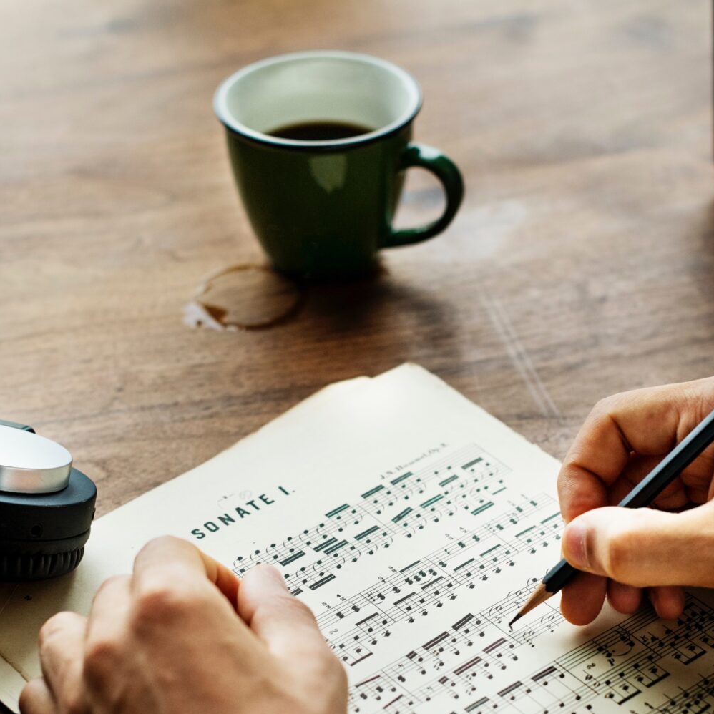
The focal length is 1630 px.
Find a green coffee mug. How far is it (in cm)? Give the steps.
Location: (328, 173)
Opposite edges: (275, 59), (375, 264)
Apparent size = sqrt((375 - 275)^2 + (264 - 59)^2) = 228 px
True size: about 9.5 cm
Distance from the camera = focal length * true size / apparent size = 1630 * 9.5 / 228 = 67.9 cm
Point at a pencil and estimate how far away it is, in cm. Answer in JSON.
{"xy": [702, 436], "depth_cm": 55.0}
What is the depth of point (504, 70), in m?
0.84
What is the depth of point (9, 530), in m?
0.53
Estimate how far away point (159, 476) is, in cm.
61.2
